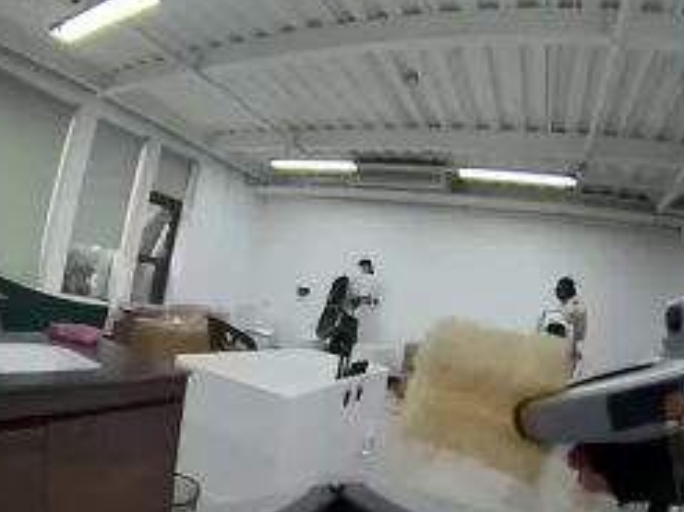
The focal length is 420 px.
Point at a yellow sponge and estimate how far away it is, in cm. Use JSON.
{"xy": [474, 375], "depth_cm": 22.6}
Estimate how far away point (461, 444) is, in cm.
21.9
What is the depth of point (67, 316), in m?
3.623
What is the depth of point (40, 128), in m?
3.663
